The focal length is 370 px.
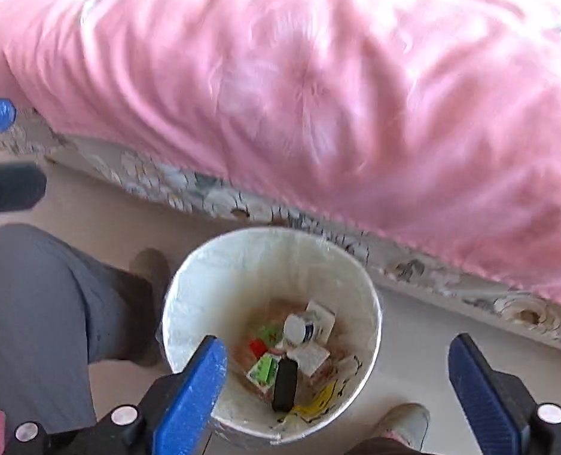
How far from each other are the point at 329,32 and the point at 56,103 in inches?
12.93

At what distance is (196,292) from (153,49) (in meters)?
0.302

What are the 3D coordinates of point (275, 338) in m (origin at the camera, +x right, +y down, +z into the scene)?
(-0.012, 0.190, 0.614)

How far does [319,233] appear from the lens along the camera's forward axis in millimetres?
439

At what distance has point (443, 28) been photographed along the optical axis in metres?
0.224

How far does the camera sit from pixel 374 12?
0.773 ft

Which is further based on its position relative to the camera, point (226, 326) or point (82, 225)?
point (82, 225)

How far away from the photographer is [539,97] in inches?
7.64

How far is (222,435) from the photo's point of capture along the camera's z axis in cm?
33.8

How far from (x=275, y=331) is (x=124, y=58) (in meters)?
0.485

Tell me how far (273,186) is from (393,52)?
159 mm

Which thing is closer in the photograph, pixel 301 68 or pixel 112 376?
pixel 301 68

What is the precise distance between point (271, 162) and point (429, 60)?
0.495 ft

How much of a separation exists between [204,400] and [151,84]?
28.3cm

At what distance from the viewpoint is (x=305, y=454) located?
0.561 m

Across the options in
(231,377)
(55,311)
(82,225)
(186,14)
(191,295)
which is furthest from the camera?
(82,225)

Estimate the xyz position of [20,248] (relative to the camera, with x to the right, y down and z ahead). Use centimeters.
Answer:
(-26.8, 1.6, 30.5)

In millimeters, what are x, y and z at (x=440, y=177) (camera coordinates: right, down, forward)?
(110, -36, 237)

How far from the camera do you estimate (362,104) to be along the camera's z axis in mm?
242

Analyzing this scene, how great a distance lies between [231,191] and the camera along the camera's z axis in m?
0.426

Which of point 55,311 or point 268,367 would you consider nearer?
point 55,311

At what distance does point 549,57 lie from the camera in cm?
20.0

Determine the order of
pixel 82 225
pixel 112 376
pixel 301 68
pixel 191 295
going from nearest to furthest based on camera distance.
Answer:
pixel 301 68
pixel 191 295
pixel 112 376
pixel 82 225
